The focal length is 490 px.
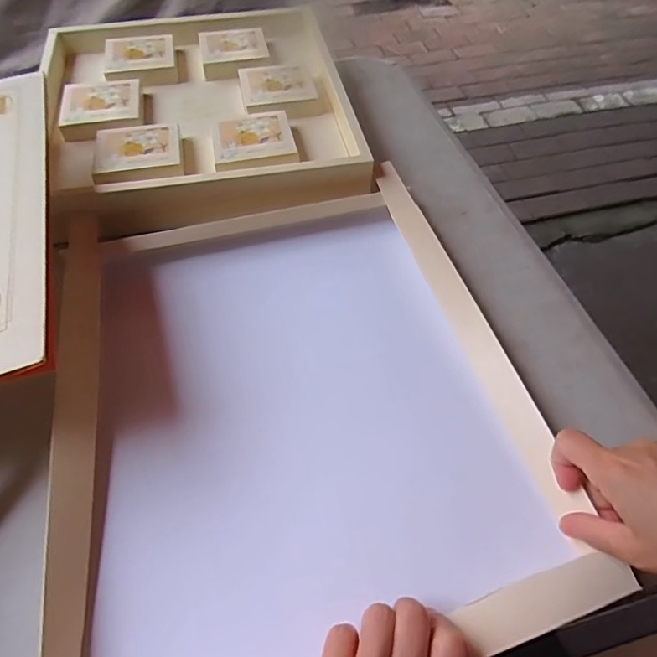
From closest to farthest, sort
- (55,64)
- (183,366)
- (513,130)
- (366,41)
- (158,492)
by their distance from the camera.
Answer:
(158,492), (183,366), (55,64), (513,130), (366,41)

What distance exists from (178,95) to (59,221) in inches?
9.71

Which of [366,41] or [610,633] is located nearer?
[610,633]

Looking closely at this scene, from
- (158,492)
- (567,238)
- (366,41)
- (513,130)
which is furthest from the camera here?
(366,41)

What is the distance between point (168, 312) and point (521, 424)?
31.0 cm

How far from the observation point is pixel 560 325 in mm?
450

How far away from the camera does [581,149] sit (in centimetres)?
199.3

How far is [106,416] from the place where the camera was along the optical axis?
37.7cm

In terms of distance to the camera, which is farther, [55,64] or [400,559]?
[55,64]

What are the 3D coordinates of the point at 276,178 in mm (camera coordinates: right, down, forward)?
(-55, -156, 514)

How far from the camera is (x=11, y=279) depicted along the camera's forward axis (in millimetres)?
332

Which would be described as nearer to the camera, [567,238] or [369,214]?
[369,214]

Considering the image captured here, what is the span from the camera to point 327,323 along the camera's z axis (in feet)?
1.507

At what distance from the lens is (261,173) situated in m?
0.509

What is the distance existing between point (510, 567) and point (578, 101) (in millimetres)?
2356

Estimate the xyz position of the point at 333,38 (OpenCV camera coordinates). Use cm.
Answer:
(2.3, -143.0, 242.9)

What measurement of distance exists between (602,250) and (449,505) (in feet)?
5.492

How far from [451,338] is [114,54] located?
54.7 cm

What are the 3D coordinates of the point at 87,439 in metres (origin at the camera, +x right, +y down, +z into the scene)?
(-0.177, 0.082, 0.362)

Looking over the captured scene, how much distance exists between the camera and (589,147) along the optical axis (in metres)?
1.987

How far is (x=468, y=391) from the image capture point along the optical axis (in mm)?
403

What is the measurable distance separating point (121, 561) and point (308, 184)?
0.381 metres

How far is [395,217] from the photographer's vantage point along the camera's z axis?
48.9cm
